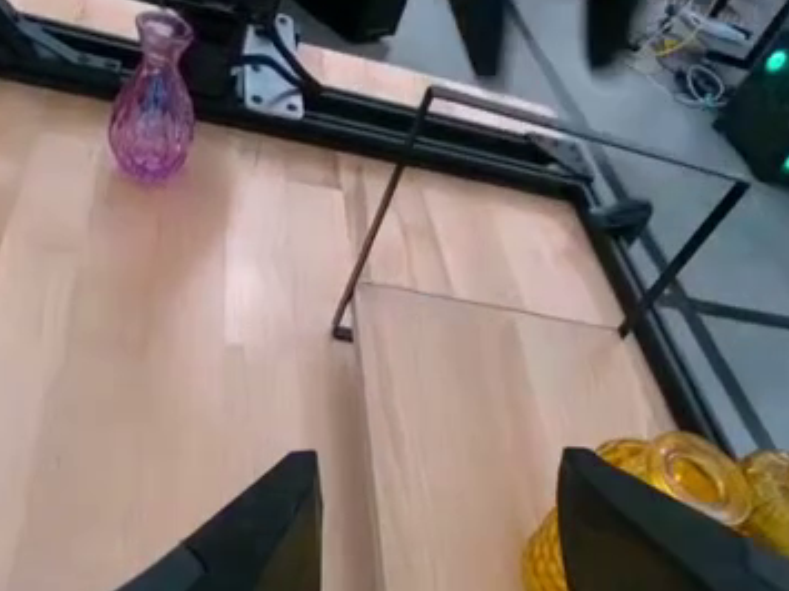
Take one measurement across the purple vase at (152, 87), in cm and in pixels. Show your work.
Physical size ≈ 11.2 cm
Edges: (152, 12), (152, 181)
Size in the image = 181 - 12 = 169 px
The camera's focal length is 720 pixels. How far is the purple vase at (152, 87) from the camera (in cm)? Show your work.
Distance = focal length * physical size / size in the image = 720 * 11.2 / 169 = 47.7 cm
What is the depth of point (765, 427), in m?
2.063
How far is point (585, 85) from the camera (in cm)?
338.0
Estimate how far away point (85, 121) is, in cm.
56.3
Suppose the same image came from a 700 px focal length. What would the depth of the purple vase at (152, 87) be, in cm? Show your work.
Distance = focal length * physical size / size in the image = 700 * 11.2 / 169 = 46.4 cm
